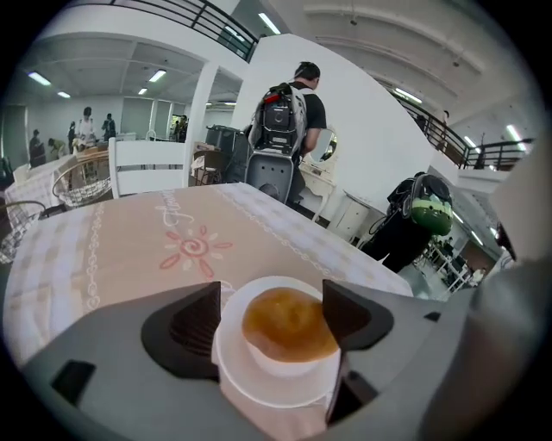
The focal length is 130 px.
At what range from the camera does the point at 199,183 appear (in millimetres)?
2102

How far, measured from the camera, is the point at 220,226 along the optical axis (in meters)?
0.260

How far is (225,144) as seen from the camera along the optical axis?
82.40 inches

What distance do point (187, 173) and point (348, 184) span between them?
2234 millimetres

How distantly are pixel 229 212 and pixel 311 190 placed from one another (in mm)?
1773

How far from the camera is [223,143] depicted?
2099 mm

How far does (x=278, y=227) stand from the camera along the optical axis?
0.327 meters

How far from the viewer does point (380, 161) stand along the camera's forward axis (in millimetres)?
1645

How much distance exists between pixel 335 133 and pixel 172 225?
2490mm

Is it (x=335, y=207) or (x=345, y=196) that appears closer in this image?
(x=345, y=196)

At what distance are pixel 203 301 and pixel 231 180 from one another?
7.633 ft

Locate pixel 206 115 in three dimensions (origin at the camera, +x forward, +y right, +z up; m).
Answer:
(4.003, -2.733, 4.213)

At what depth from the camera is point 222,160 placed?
5.981 feet

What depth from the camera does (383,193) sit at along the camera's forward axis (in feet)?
5.796

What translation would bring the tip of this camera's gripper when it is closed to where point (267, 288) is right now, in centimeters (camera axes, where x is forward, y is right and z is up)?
(6.1, -1.8, -4.1)

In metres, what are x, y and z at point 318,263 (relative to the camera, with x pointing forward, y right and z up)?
(0.257, 0.090, -0.089)

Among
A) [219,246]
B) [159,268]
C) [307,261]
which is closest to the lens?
[159,268]

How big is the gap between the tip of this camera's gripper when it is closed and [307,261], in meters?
0.158

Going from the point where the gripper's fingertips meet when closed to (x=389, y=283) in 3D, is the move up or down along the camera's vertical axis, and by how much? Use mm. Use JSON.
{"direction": "down", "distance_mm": 111}

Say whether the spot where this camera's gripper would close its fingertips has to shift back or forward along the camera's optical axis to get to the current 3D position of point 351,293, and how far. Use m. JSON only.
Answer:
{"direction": "back", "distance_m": 0.052}

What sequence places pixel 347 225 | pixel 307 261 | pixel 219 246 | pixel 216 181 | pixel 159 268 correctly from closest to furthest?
pixel 159 268 < pixel 219 246 < pixel 307 261 < pixel 347 225 < pixel 216 181

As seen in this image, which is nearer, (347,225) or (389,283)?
(389,283)

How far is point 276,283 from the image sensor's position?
181 mm

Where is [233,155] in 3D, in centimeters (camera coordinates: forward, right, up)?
(201.7, -70.9, 111.7)

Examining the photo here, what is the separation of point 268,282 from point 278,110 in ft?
3.012

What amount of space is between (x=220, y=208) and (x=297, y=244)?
20.8 cm
